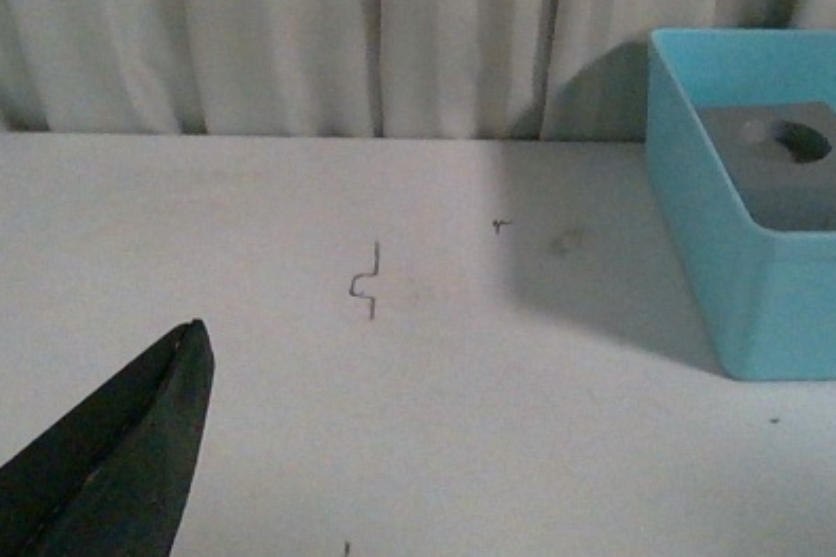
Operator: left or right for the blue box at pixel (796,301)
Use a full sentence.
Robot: With the gripper as reference, the blue box at pixel (796,301) sits to the right.
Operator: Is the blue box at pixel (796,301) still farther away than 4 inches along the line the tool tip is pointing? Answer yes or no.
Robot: Yes.
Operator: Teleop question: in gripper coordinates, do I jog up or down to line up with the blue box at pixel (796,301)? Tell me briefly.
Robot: Move down.
